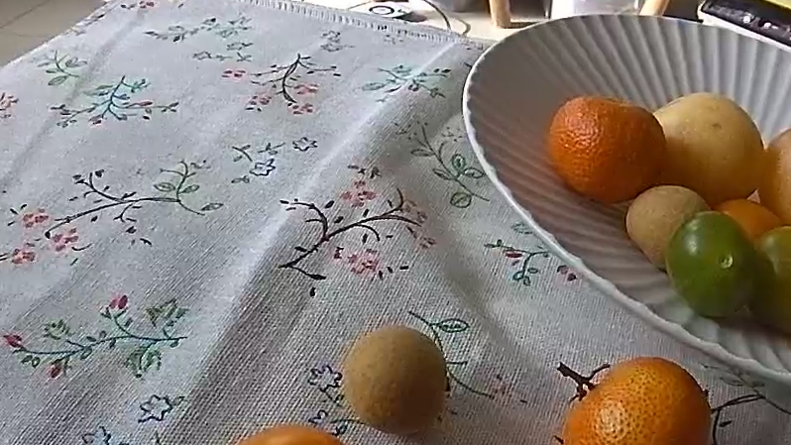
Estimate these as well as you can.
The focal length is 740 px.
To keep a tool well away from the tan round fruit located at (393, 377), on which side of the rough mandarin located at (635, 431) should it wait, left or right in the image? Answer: Right
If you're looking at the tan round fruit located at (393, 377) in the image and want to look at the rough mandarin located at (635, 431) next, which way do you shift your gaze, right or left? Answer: Right
